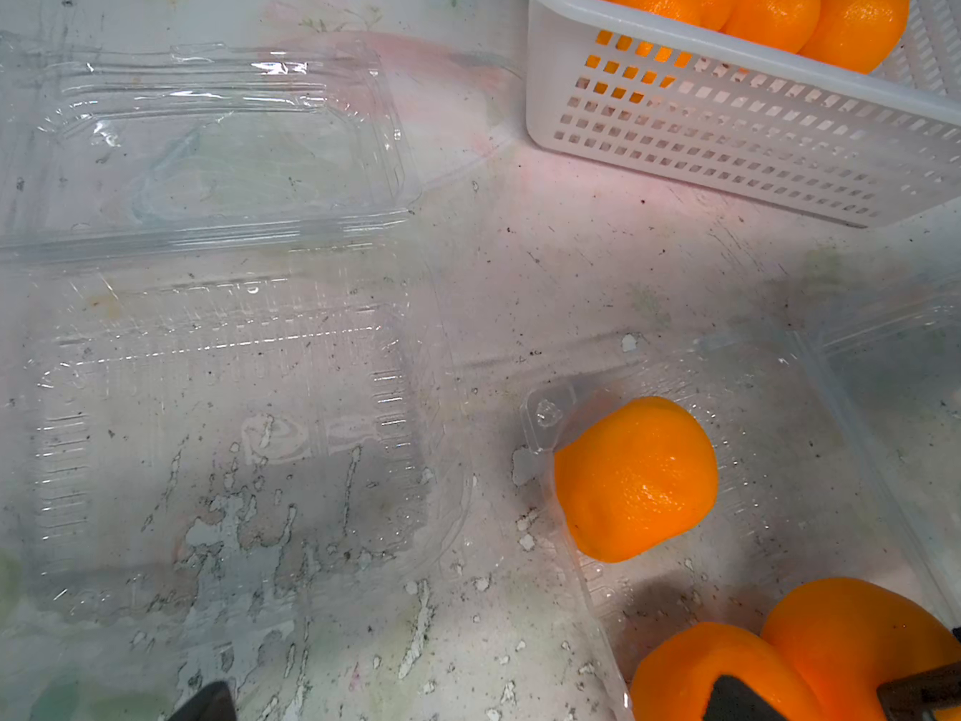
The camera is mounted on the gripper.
Which would be closer to the fingertips, the white basket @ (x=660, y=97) or the orange @ (x=637, y=481)? Return JSON.
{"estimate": "orange"}
How big is the sideways gap from the hand to the container @ (x=870, y=484), and which way? (Unit: meters) Return JSON. Positive means right.
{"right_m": 0.242}
What distance separates the container @ (x=870, y=484) from the camera? (Unit: meters) Return JSON.
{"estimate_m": 0.290}
